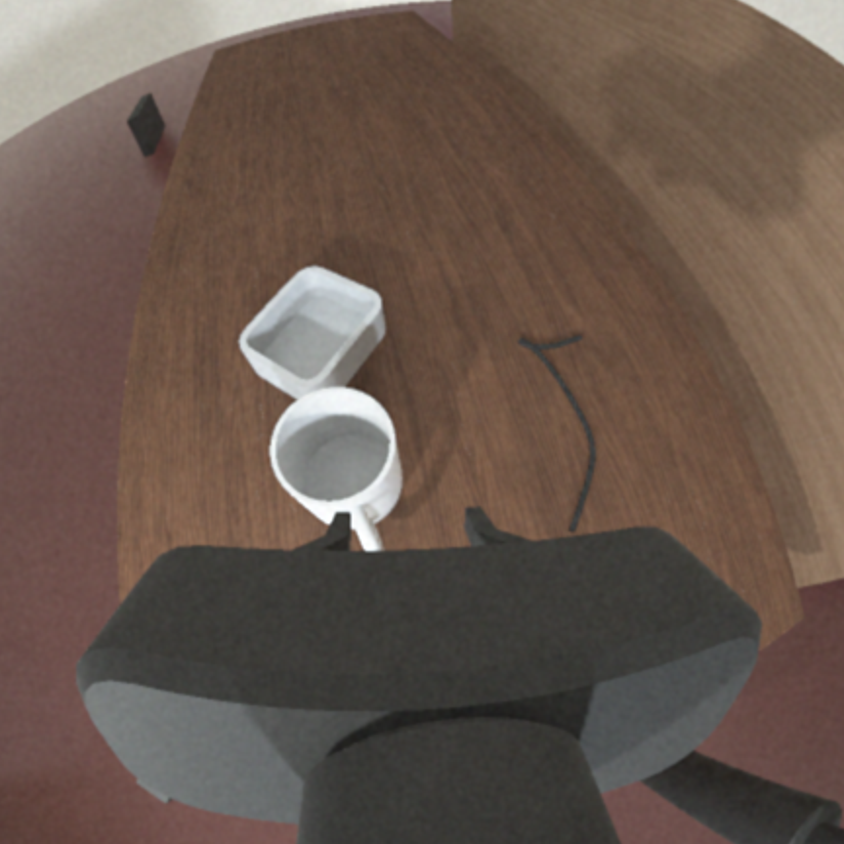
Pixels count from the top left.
Operator: The tray @ (315, 333): how do the jaws need to move on all three axes to get there? Tell me briefly.
Robot: The tray @ (315, 333) is 2.8 inches to the left, 1.8 inches up and 11.4 inches forward.
Operator: what's the in-plane offset to point (704, 510) from the tool tip's line
Tell me briefly.
Robot: Move the gripper 11.0 inches to the right and 3.6 inches down.
Operator: Is the mug @ (338, 458) less than 10 inches from the gripper's fingertips? Reply YES or NO.
Robot: YES
Operator: left/right distance from the fingertips to point (678, 524)
Tell me briefly.
Robot: Something like 9.7 inches to the right.
Operator: Distance from the jaw tips to point (325, 526) along the approach axis? Tell me briefly.
Robot: 6.7 inches ahead.
Operator: Sideways and up-down adjustment to point the claw at point (325, 526)? Tell me briefly.
Robot: 2.1 inches to the left and 4.0 inches down to line up with point (325, 526).
Operator: What is the remaining forward travel for the fingers to reach point (704, 510)? Tell me briefly.
Robot: Approximately 5.3 inches.
